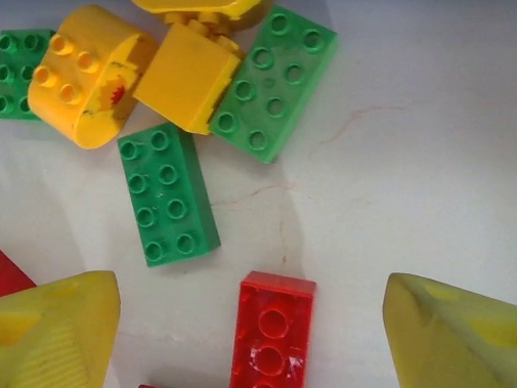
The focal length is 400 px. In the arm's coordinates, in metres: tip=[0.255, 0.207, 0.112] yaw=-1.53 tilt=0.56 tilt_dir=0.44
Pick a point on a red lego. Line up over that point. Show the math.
Red lego: at (274, 311)
Where the gripper would land: (300, 230)
Offset right in the image: about -0.008 m
Offset up in the image: about -0.032 m
Image right, in the arm's axes = (cos(yaw), sin(yaw)) = (cos(-1.53), sin(-1.53)) = (0.041, -0.999)
Image up, in the arm's axes = (-sin(yaw), cos(yaw)) = (0.999, 0.041)
Move = offset right * image right + offset up * image up = -0.008 * (0.041, -0.999) + (-0.032) * (0.999, 0.041) = (-0.032, 0.007) m
Target = tip + move = (0.255, 0.207) + (-0.032, 0.007) = (0.223, 0.214) m
Length of the move = sqrt((-0.032)^2 + 0.007^2) = 0.033 m
Lined up before moving (within 0.02 m)? 0.033 >= 0.02, so no
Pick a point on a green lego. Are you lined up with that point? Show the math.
Green lego: at (259, 112)
Where the gripper would land: (300, 230)
Offset right in the image: about -0.016 m
Offset up in the image: about 0.054 m
Image right, in the arm's axes = (cos(yaw), sin(yaw)) = (cos(-1.53), sin(-1.53)) = (0.041, -0.999)
Image up, in the arm's axes = (-sin(yaw), cos(yaw)) = (0.999, 0.041)
Move = offset right * image right + offset up * image up = -0.016 * (0.041, -0.999) + 0.054 * (0.999, 0.041) = (0.053, 0.018) m
Target = tip + move = (0.255, 0.207) + (0.053, 0.018) = (0.308, 0.225) m
Length of the move = sqrt(0.053^2 + 0.018^2) = 0.056 m
Lined up (within 0.02 m)? 0.056 >= 0.02, so no
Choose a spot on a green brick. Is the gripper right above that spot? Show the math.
Green brick: at (174, 219)
Where the gripper would land: (300, 230)
Offset right in the image: about -0.055 m
Offset up in the image: about 0.005 m
Image right, in the arm's axes = (cos(yaw), sin(yaw)) = (cos(-1.53), sin(-1.53)) = (0.041, -0.999)
Image up, in the arm's axes = (-sin(yaw), cos(yaw)) = (0.999, 0.041)
Move = offset right * image right + offset up * image up = -0.055 * (0.041, -0.999) + 0.005 * (0.999, 0.041) = (0.003, 0.055) m
Target = tip + move = (0.255, 0.207) + (0.003, 0.055) = (0.258, 0.262) m
Length of the move = sqrt(0.003^2 + 0.055^2) = 0.055 m
Lined up (within 0.02 m)? 0.055 >= 0.02, so no
